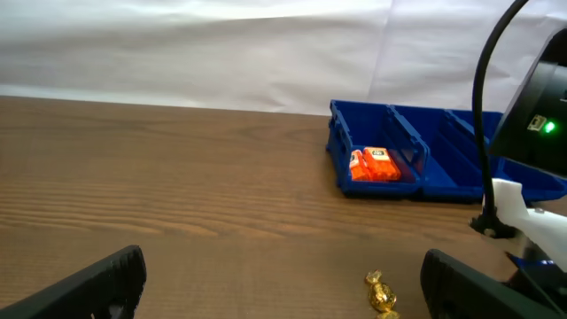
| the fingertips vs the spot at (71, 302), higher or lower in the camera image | Higher |
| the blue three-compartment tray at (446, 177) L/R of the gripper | Right |
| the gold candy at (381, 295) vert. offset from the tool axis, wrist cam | Down 15 cm |
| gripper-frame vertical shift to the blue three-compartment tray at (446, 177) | Down 15 cm |
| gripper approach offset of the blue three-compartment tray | 33 cm |
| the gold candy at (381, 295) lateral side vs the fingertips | Right |
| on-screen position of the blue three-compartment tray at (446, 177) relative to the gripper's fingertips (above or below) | Above |
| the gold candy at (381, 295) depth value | 26 cm |
